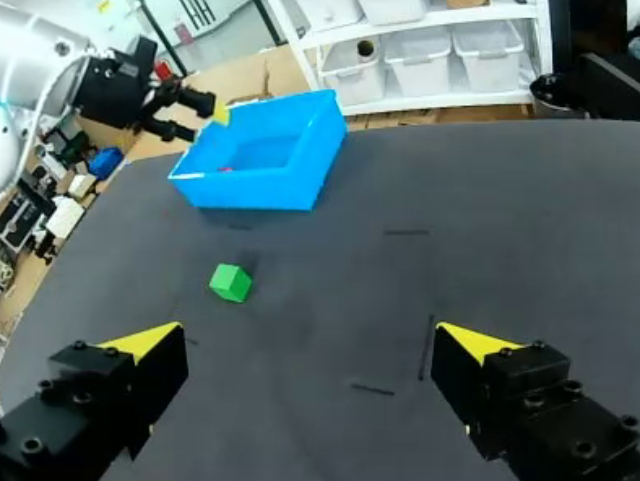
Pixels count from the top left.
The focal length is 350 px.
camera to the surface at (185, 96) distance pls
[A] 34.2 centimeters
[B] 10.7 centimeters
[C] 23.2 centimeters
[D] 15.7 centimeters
[A]
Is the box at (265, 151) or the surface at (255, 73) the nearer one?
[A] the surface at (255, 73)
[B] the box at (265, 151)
[B]
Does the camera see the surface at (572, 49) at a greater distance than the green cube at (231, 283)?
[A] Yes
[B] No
[A]
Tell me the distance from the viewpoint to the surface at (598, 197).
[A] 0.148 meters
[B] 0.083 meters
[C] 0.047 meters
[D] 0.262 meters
[D]
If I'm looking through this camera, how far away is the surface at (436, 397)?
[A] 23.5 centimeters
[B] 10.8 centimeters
[A]
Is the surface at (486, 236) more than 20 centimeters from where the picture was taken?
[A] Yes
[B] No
[A]
